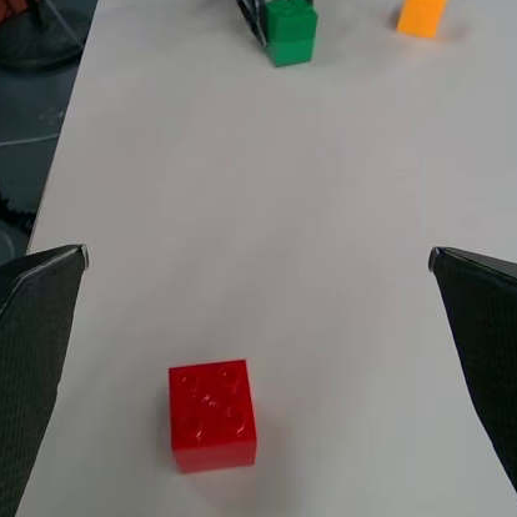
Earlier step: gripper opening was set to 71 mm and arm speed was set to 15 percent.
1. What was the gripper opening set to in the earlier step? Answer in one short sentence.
The gripper opening was set to 71 mm.
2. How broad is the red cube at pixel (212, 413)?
roughly 2.9 centimeters
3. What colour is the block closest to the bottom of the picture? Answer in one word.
Red
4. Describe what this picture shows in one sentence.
A few toy-brick blocks are spread out on a pale tabletop, with two dark gripper fingers reaching in from the left and right edges.
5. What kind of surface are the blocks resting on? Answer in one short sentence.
They are on a smooth, light grey or white tabletop.
